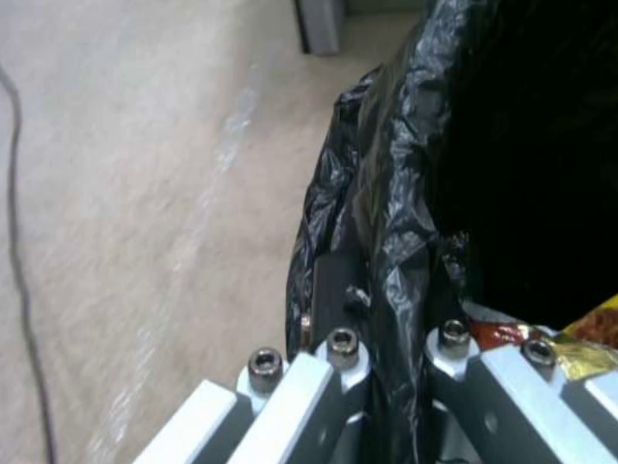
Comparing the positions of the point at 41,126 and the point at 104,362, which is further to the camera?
the point at 41,126

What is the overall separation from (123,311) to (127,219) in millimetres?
125

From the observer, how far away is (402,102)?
0.412 feet

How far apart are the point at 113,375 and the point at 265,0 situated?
63.4 cm

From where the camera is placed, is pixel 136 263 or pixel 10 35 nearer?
pixel 136 263

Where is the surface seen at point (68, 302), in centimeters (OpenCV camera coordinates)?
(-31.6, 7.0, 49.7)

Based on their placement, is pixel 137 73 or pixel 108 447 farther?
pixel 137 73

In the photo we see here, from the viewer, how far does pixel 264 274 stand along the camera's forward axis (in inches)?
17.92

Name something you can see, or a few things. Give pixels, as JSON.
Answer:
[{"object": "crinkled black liner", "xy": [383, 225]}]

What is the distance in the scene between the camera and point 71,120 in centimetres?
72.1

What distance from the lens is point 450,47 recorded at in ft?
0.411

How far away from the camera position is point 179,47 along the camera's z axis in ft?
2.558

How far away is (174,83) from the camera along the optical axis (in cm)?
71.3

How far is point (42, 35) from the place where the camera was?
937 mm

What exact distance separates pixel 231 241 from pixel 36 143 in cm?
47.1

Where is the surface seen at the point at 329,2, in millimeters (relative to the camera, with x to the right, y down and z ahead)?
(33, -273, 604)

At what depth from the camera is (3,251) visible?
57.5 cm

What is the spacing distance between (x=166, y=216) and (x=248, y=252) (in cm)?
14.6
